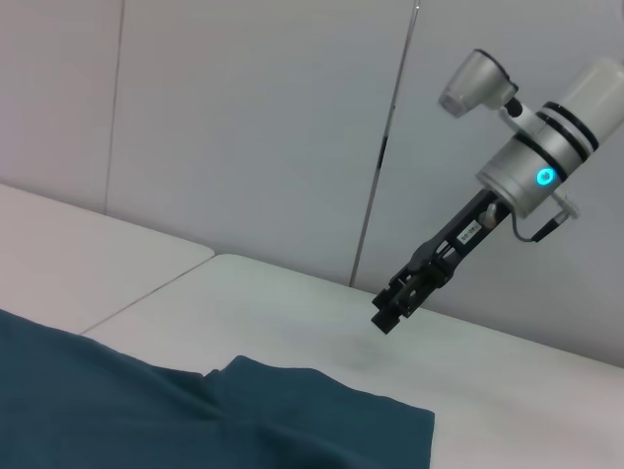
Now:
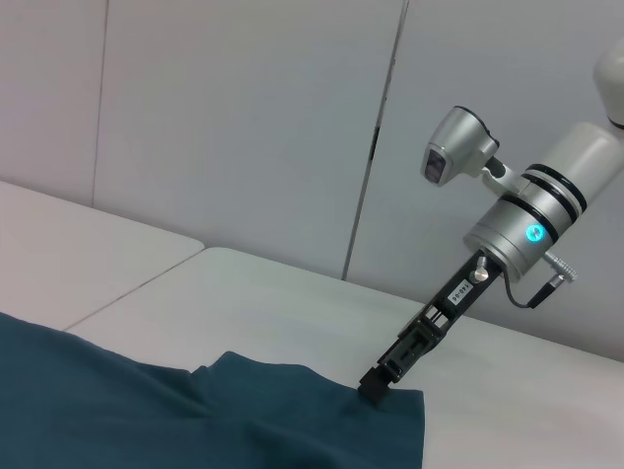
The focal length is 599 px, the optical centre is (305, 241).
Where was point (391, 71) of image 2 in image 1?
[399, 81]
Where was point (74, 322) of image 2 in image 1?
[89, 326]
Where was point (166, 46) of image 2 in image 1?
[178, 57]
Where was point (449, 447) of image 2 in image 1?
[456, 450]
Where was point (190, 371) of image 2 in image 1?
[203, 375]
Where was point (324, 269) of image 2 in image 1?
[332, 275]
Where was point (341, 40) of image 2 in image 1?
[350, 51]
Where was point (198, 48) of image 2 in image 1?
[209, 59]
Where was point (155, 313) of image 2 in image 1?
[167, 318]
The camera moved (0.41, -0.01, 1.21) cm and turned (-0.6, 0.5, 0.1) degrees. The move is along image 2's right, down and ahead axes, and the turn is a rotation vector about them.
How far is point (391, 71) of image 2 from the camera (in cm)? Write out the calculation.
In image 1: (399, 81)
Lens distortion: small
With the camera's turn undone = (399, 81) rotated by (0.6, -0.5, -0.1) degrees = (394, 74)
Parallax in x = 394 - 391 = 3 px, too small to triangulate
Depth: about 72.7 cm
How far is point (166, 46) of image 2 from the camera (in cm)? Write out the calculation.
In image 1: (178, 57)
Lens distortion: small
With the camera's turn undone = (178, 57) rotated by (0.6, -0.5, -0.1) degrees = (172, 50)
Parallax in x = 172 - 166 = 6 px, too small to triangulate
Depth: about 79.2 cm
